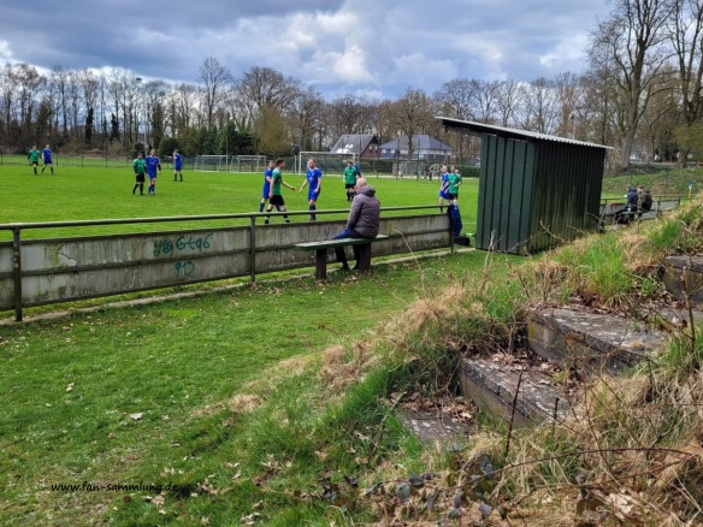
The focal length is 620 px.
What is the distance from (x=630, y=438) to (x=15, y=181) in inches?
1266

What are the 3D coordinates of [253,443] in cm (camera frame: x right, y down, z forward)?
(-63, 115, 397)

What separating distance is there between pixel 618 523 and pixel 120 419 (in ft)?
12.2

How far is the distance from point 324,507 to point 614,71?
55.1 m

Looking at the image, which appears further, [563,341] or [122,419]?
[122,419]

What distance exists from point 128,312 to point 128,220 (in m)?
1.34

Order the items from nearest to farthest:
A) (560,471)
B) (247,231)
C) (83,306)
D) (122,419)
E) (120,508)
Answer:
(560,471) < (120,508) < (122,419) < (83,306) < (247,231)

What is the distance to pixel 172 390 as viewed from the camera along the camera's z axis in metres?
5.29

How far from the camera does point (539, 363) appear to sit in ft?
12.5

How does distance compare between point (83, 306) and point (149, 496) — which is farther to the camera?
point (83, 306)

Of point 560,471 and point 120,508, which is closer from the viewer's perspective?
point 560,471

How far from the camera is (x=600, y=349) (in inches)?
135

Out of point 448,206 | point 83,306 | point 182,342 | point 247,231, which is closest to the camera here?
point 182,342

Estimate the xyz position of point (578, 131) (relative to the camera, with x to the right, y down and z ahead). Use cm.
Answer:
(2421, -1407, 6609)

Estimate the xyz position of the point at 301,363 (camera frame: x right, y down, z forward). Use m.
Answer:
(-0.43, 0.87, 5.38)

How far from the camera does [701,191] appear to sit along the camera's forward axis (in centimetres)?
588

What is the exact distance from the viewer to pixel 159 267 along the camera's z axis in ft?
28.4

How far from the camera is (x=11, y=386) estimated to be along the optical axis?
17.5 ft

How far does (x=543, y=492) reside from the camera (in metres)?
2.53

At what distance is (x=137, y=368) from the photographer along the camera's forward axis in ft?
19.1

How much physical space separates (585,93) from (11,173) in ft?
183

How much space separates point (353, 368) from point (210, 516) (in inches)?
58.9

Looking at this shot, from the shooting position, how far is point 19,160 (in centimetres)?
6307
